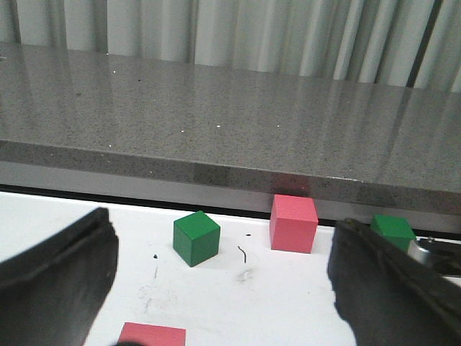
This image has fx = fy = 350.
Looking at the picture, what's the actual width of the green cube seen at (196,237) (cm)? A rough figure will do.
=> Approximately 8 cm.
Next: the red block seen at (152,334) or the green cube seen at (196,237), which is closer to the camera?
=> That would be the red block.
From where this photo was taken, how far away is the red cube seen at (294,222) (cm)? A rough figure will do.
=> 50 cm.
